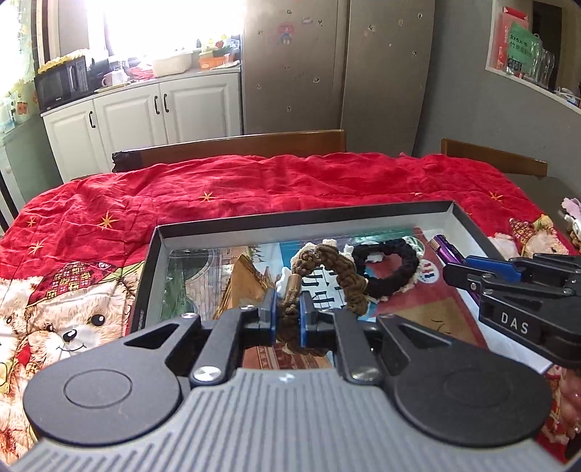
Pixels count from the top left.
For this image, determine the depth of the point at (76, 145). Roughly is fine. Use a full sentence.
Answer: The point at (76, 145) lies at roughly 130 cm from the camera.
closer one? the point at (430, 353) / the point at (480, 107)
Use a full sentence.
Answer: Of the point at (430, 353) and the point at (480, 107), the lower depth value goes to the point at (430, 353).
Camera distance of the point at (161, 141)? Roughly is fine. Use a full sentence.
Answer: From the viewpoint of this photo, the point at (161, 141) is 145 cm away.
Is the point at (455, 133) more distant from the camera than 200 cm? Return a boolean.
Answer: False
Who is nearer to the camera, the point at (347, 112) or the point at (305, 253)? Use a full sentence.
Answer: In the comparison between the point at (347, 112) and the point at (305, 253), the closer to the camera is the point at (305, 253).
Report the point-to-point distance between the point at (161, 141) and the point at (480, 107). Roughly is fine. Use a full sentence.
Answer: Measured point to point, the point at (161, 141) and the point at (480, 107) are 172 cm apart.
